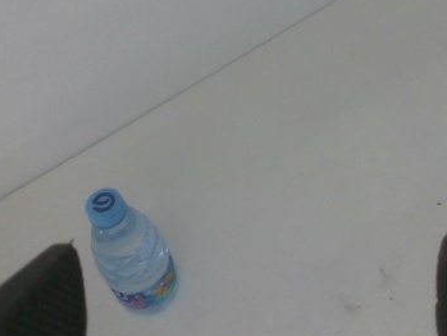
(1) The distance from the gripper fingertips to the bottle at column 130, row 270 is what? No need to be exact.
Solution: About 0.43 m.
